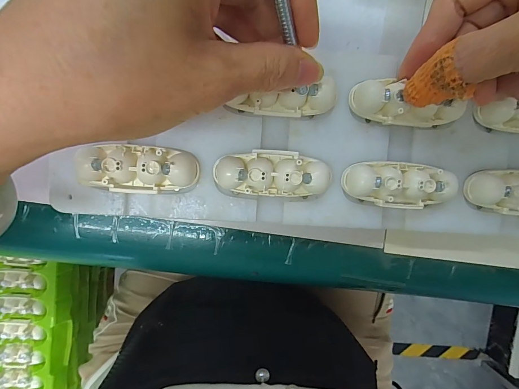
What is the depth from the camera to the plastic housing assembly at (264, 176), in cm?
17.6
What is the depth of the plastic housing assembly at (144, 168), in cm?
17.1
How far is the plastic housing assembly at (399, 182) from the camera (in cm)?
17.9
